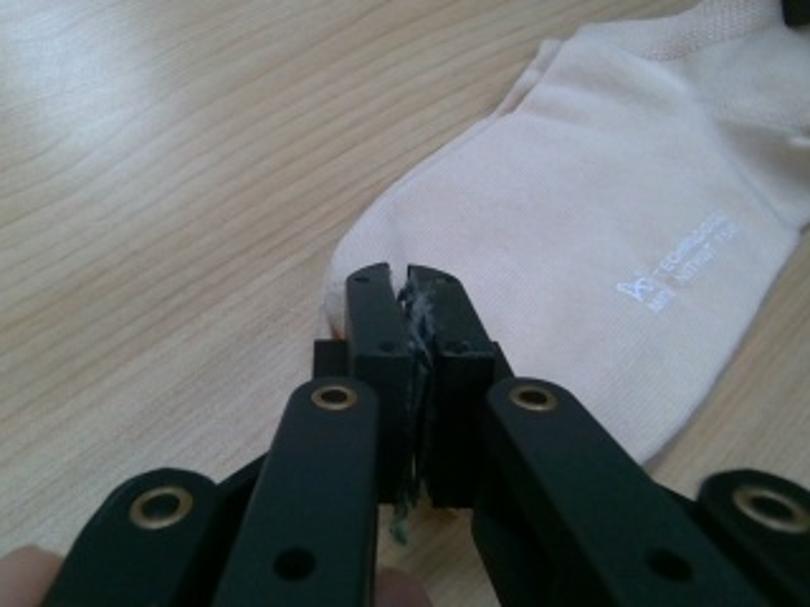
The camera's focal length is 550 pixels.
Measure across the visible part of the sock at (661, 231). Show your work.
True size ~ 9.2 cm
Edge pixels: (500, 106), (758, 306)
Size in pixels = sqrt((758 - 500)**2 + (306 - 106)**2) = 326 px
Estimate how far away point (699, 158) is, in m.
0.163
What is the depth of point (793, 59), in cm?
16.2
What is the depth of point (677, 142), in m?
0.165
